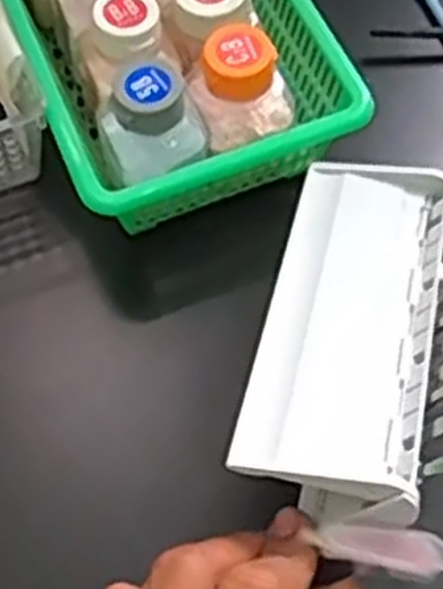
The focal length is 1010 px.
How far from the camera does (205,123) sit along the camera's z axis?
1.451ft

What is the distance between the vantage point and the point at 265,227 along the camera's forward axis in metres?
0.47

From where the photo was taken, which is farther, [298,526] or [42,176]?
[42,176]

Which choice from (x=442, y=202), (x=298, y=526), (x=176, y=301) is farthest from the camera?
(x=176, y=301)

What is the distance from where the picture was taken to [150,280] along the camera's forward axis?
46.8cm

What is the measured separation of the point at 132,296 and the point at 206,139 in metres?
0.08

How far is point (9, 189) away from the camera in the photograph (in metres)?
0.48

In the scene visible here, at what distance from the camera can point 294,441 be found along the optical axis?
12.84 inches

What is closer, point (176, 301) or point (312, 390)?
point (312, 390)

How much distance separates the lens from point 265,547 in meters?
0.32

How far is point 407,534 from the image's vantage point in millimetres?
312

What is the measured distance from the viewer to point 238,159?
0.43 meters

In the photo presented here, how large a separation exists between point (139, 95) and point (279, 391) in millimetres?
148

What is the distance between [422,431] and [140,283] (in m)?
0.18

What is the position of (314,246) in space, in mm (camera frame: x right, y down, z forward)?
(36, -19, 393)

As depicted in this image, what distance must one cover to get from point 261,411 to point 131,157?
5.99 inches

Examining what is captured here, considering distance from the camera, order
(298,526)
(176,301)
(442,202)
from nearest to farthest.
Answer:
(298,526) → (442,202) → (176,301)

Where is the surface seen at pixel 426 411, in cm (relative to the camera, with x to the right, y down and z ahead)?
(6.8, 3.9, 33.5)

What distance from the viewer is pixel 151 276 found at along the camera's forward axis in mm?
469

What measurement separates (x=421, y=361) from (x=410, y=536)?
0.07 metres

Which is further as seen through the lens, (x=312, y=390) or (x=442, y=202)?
(x=442, y=202)

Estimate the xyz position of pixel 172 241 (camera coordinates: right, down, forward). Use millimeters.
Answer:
(-23, -25, 473)

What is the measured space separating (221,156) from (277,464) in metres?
0.16
